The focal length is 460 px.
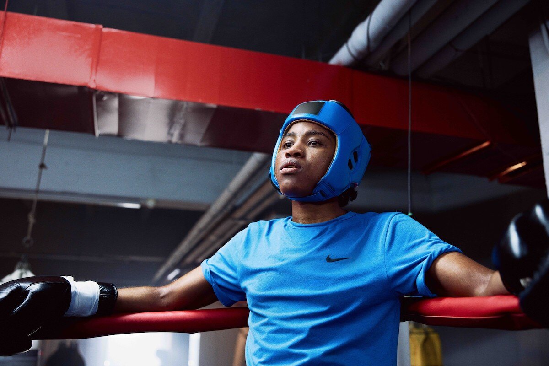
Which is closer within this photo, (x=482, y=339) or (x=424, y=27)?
(x=424, y=27)

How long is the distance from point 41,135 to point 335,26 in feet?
11.3

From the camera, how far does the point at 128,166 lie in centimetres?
545

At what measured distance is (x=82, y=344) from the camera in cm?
465

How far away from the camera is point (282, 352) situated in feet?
3.30

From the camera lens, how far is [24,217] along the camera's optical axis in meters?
7.90

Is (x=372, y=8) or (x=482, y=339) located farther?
(x=482, y=339)

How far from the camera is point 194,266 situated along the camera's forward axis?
9172 mm

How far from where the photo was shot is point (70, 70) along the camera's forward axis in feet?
7.81

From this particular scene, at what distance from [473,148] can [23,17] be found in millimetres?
2910

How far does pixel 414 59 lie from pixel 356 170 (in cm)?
192

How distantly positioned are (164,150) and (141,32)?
168 centimetres

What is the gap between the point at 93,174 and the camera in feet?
17.3

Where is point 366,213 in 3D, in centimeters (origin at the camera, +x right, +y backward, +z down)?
(24, -121, 8)

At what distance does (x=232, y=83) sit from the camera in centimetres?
265

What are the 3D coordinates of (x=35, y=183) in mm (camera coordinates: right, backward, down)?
(-2618, -4984, 8)

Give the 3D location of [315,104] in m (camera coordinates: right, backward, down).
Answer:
(0.12, -1.31, -0.23)

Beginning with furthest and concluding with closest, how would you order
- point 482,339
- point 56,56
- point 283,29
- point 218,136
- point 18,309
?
point 482,339 → point 283,29 → point 218,136 → point 56,56 → point 18,309

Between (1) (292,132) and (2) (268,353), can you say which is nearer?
(2) (268,353)

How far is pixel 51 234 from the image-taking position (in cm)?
831

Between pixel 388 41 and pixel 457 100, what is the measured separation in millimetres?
765

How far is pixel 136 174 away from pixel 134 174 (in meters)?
0.02

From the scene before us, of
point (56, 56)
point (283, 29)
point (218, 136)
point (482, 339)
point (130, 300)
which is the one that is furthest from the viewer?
point (482, 339)
